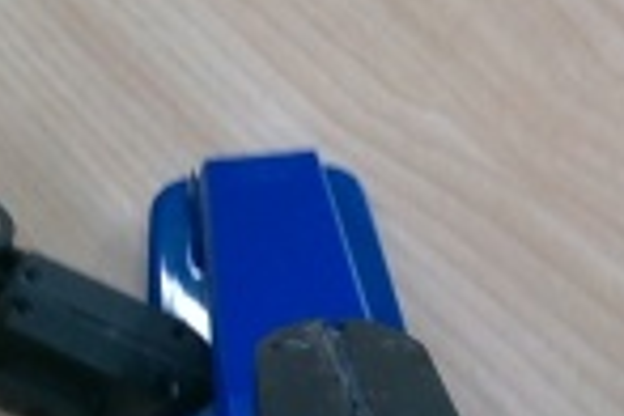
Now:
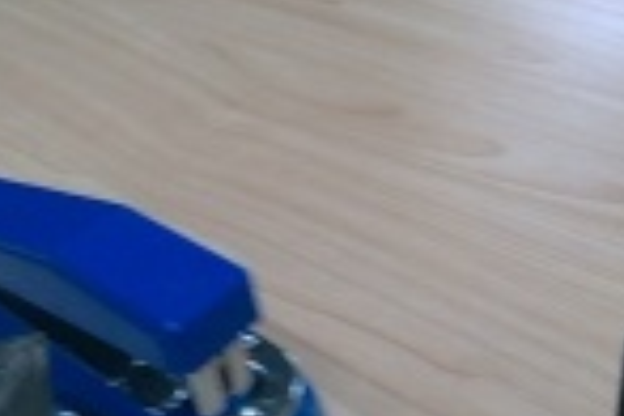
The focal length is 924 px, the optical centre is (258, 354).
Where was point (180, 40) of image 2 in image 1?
out of view
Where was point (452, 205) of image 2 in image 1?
out of view
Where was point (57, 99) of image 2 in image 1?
out of view
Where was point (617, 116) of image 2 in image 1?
out of view
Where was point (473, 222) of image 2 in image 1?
out of view
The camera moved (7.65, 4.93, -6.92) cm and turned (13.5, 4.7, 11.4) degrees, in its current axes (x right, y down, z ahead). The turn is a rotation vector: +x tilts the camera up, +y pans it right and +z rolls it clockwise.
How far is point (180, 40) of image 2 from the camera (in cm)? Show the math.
In image 1: out of view, so can't triangulate
Depth ≈ 37.9 cm
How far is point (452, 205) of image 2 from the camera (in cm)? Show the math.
In image 1: out of view, so can't triangulate
Depth ≈ 28.0 cm
